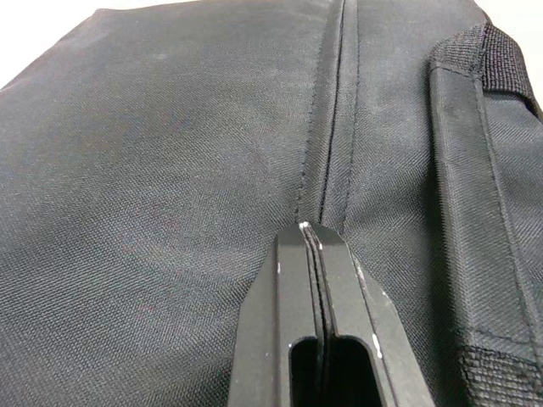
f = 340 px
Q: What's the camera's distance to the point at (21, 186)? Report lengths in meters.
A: 0.125
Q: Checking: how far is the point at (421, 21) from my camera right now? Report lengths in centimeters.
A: 17.2
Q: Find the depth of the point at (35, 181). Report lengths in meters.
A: 0.125
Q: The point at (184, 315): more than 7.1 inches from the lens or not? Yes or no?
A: no
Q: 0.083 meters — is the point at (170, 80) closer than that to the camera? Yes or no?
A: no
